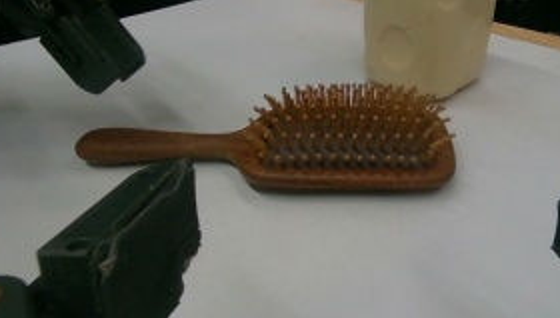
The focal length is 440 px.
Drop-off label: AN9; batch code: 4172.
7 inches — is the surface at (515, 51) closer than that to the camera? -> no
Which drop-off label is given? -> The drop-off label is AN9.
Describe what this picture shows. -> A wooden paddle brush with a cushion of pins lies on a pale surface between dark gripper fingers, with a cream-coloured object behind it.
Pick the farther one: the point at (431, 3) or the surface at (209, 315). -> the point at (431, 3)
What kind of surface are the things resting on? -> A plain whitish tabletop
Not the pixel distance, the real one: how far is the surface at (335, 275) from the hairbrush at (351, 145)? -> approximately 3.2 inches
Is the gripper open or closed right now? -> Open
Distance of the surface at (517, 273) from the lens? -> approximately 7.5 inches
